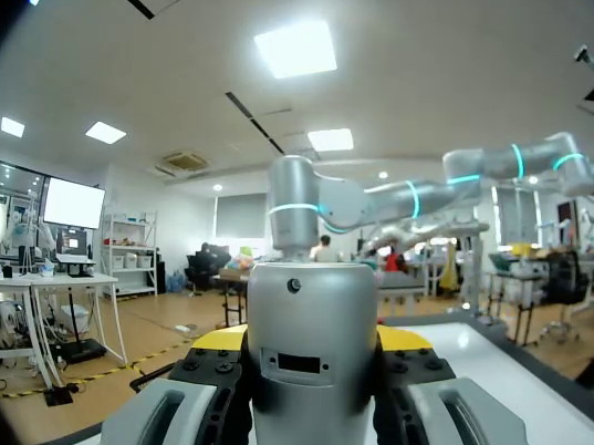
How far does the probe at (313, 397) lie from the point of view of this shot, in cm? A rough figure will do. 7
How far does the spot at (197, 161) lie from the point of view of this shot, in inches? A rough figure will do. 156
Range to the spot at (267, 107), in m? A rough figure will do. 2.54
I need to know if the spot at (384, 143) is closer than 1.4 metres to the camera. no
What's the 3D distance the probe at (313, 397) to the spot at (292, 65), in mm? 2225
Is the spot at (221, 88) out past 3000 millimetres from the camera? no
